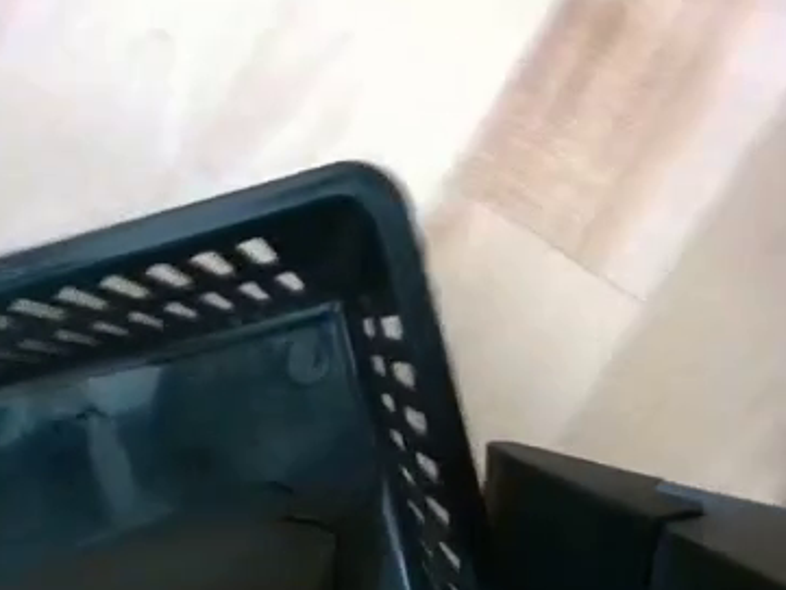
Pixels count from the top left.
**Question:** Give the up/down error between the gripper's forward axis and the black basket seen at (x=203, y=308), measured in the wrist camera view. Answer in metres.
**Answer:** 0.020 m up

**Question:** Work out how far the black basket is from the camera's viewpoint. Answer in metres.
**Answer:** 0.129 m

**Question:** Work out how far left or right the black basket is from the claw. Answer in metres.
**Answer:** 0.039 m to the left

